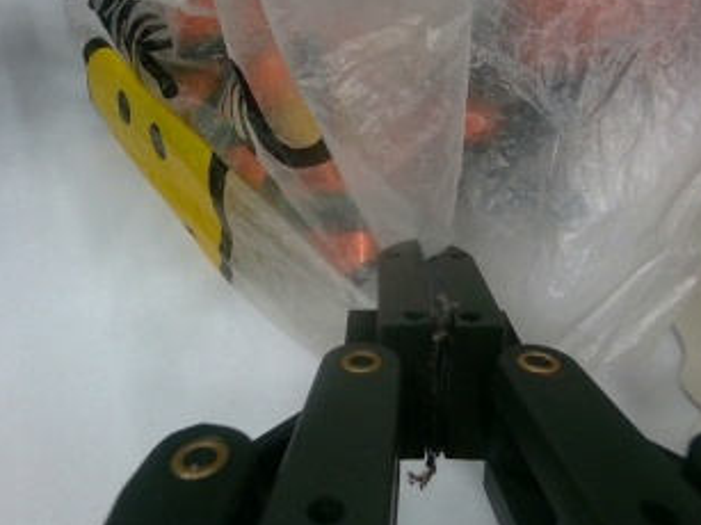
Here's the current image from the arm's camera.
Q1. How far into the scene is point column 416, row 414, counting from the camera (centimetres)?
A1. Estimated at 7.9 centimetres.

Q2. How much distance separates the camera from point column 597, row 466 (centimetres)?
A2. Roughly 5.1 centimetres.

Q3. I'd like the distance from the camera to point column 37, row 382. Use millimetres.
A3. About 160 millimetres from the camera.

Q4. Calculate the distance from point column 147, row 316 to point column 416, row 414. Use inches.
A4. Around 4.7 inches.

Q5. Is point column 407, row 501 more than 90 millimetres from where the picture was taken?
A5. yes

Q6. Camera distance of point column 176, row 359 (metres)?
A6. Depth: 0.160 metres.

